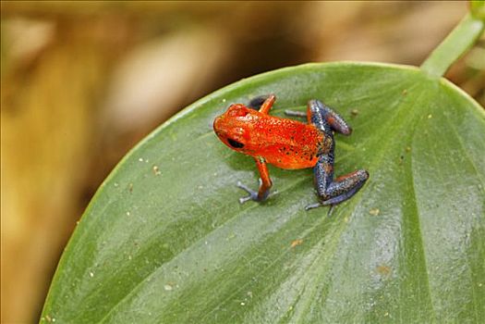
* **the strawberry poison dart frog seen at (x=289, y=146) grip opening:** 2.0 cm.
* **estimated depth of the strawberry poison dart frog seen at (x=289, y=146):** 18.4 cm.
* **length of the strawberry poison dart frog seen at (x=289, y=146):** 2.8 cm.
